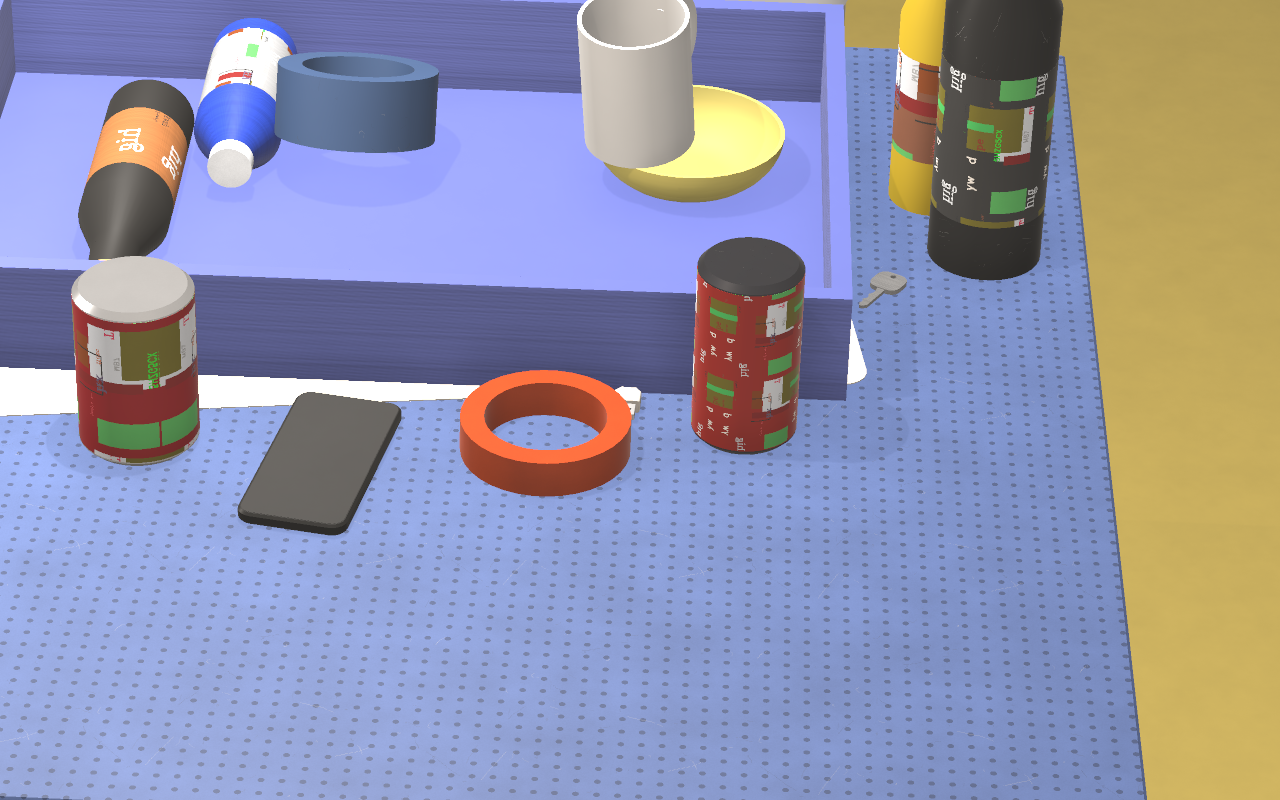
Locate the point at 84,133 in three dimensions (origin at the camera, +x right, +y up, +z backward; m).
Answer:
(-0.387, 0.185, -2.819)

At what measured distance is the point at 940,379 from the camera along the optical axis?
258.6 centimetres

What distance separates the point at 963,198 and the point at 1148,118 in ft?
7.122

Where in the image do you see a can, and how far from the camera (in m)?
(747, 345), 2.459 m

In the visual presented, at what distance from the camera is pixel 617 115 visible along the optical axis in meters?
2.695

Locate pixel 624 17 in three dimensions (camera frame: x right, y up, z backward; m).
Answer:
(-0.010, 0.258, -2.727)

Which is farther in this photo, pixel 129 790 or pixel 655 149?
pixel 655 149

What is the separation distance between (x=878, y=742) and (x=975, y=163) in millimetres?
521

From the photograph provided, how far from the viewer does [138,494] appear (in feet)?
8.044

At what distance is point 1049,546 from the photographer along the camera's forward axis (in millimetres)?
2432

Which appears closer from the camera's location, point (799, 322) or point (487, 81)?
point (799, 322)

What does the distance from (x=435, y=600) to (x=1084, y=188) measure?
2.390m

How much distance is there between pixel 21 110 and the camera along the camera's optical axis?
284.4cm

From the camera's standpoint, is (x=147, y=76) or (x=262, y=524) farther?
(x=147, y=76)

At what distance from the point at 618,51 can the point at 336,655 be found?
53.1 cm

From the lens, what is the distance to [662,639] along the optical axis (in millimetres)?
2342

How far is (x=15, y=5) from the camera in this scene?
2.862 m

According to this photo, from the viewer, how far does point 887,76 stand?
292.8cm
